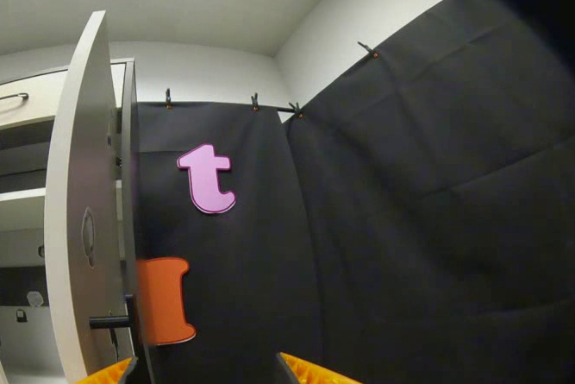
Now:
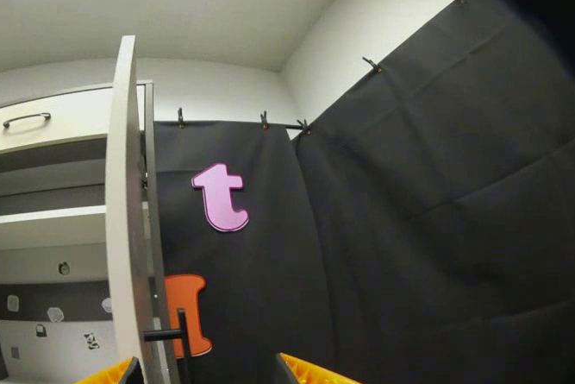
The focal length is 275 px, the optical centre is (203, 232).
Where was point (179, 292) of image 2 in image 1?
[162, 276]
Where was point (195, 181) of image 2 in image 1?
[180, 162]
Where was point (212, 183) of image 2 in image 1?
[198, 164]
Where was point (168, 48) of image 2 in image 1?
[158, 32]
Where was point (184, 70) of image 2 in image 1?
[177, 53]
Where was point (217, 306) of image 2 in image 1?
[201, 292]
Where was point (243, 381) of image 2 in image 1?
[227, 371]
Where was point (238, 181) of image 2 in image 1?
[225, 162]
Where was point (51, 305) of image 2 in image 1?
[30, 289]
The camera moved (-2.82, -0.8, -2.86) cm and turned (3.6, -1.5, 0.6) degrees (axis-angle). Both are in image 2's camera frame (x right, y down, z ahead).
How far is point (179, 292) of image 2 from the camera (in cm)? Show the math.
Match in image 1: (162, 276)
Lens distortion: too large to triangulate
Depth by eye ≈ 90.5 cm
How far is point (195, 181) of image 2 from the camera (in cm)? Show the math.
Match in image 1: (180, 162)
Lens distortion: too large to triangulate
Depth by eye ≈ 105.1 cm
